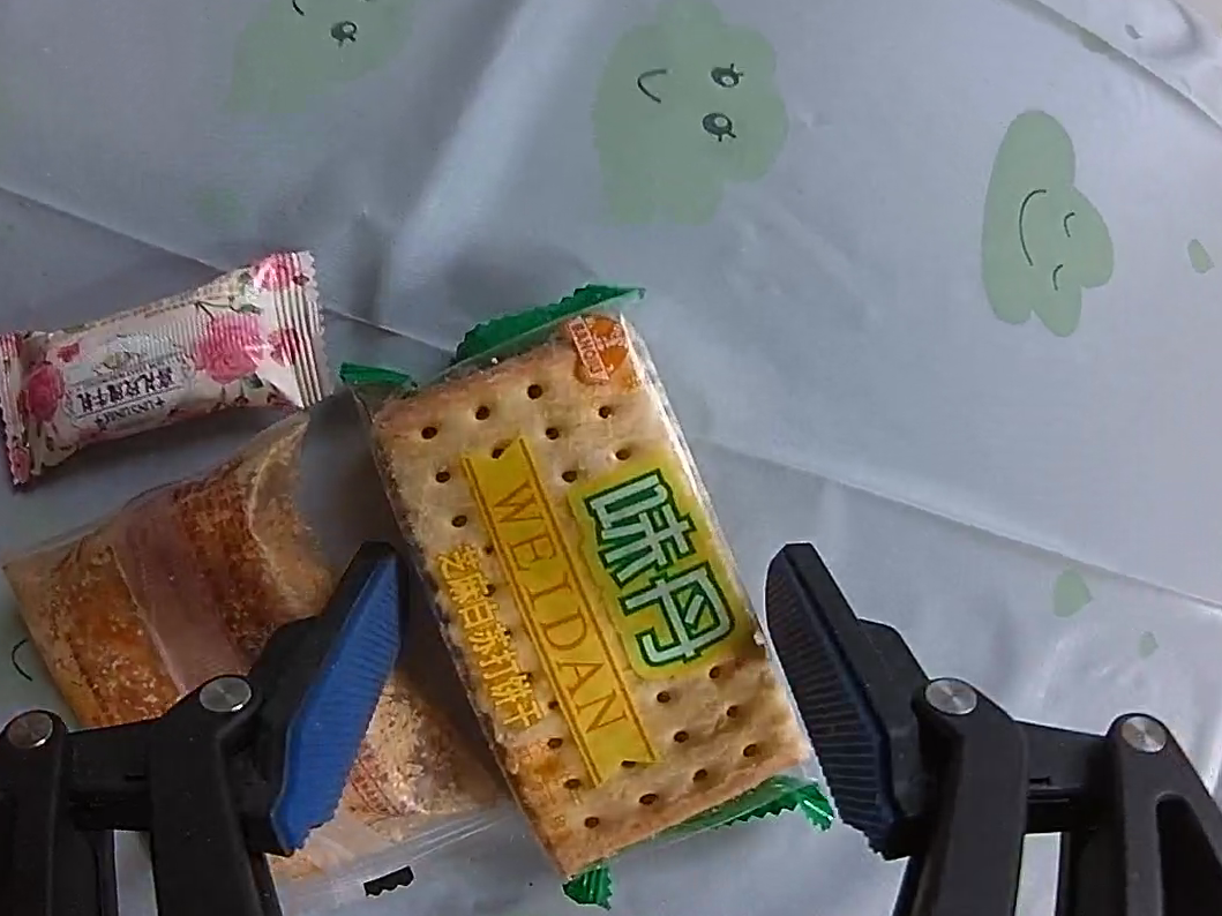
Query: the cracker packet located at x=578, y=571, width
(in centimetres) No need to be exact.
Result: 5 cm
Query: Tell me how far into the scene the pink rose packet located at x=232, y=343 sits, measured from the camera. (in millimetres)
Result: 121 mm
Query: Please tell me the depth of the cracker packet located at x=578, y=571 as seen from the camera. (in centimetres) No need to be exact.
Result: 11 cm
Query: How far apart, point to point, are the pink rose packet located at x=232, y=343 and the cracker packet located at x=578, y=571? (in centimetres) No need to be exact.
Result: 8 cm
